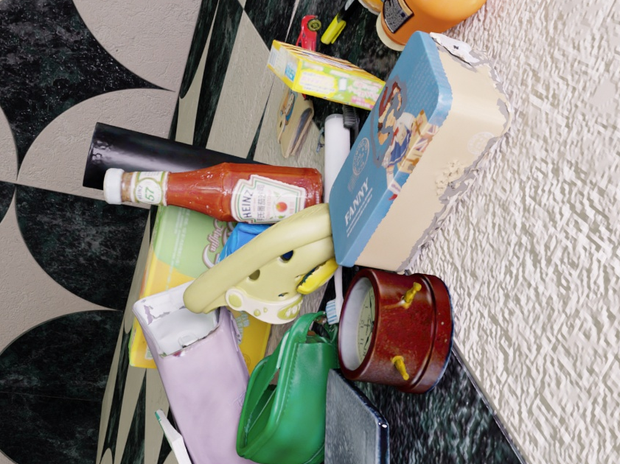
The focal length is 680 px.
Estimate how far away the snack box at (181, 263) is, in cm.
81.7
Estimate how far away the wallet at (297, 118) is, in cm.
88.2
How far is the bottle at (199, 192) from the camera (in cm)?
65.6
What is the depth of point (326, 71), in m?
0.660
